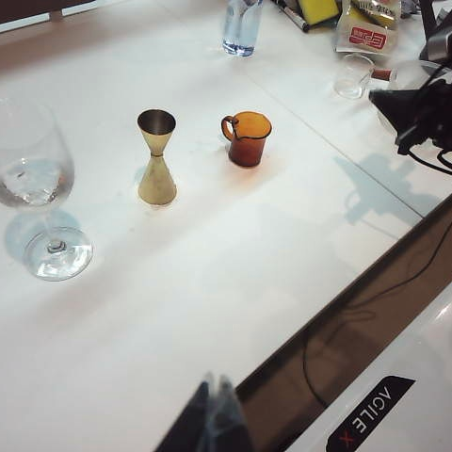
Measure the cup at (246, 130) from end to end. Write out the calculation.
True size ≈ 8.0 cm
Edge pixels: (242, 112), (256, 165)
Apparent size = √((256 - 242)² + (165 - 112)²) = 55 px
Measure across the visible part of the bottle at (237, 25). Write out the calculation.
True size ≈ 5.8 cm
Edge pixels: (225, 24), (257, 29)
Apparent size = √((257 - 225)² + (29 - 24)²) = 32 px
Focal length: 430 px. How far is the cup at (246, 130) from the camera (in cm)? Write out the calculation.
Distance from the camera = focal length × true size / apparent size = 430 × 8.0 / 55 = 62.5 cm
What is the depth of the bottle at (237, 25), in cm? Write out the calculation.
Distance from the camera = focal length × true size / apparent size = 430 × 5.8 / 32 = 77.9 cm
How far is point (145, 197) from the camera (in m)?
0.578
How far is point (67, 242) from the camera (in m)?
0.519
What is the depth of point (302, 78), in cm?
80.7
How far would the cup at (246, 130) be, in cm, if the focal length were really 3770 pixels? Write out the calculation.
Distance from the camera = focal length × true size / apparent size = 3770 × 8.0 / 55 = 548.4 cm
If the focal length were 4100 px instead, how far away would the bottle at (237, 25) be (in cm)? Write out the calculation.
Distance from the camera = focal length × true size / apparent size = 4100 × 5.8 / 32 = 743.1 cm
